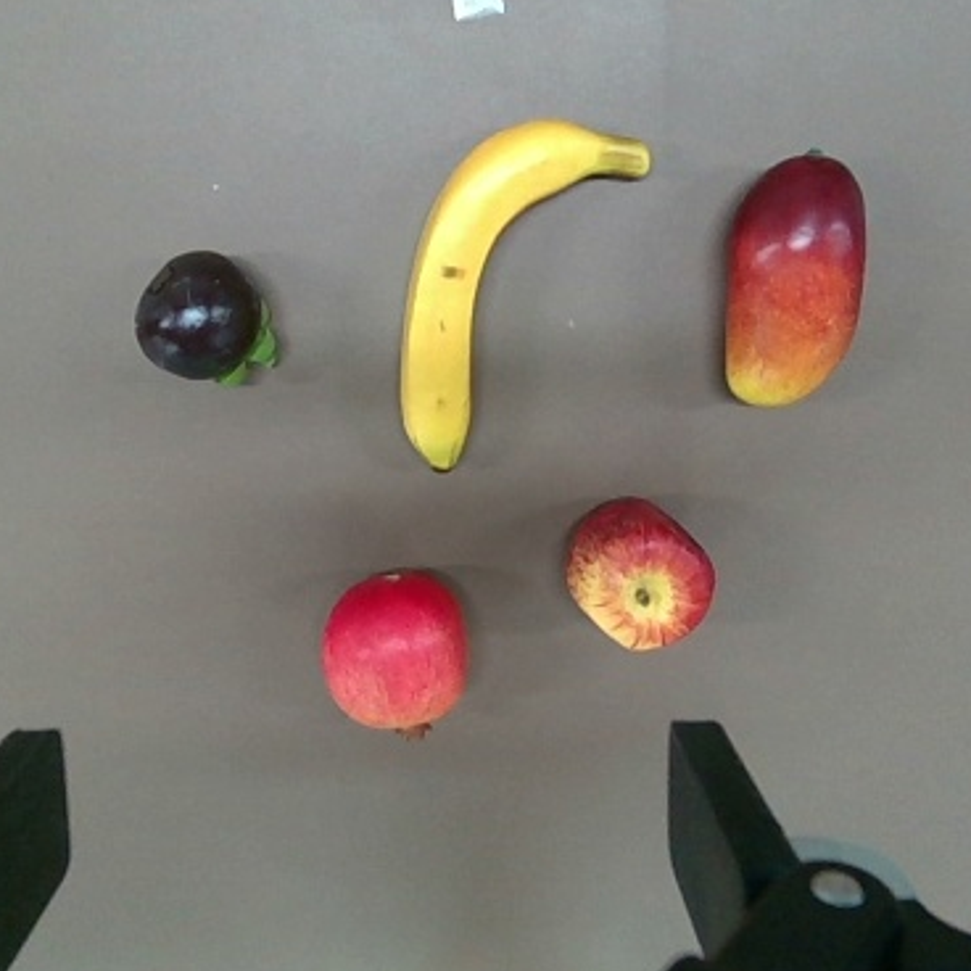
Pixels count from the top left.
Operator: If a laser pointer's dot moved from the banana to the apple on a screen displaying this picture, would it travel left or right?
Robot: right
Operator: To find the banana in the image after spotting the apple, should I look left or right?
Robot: left
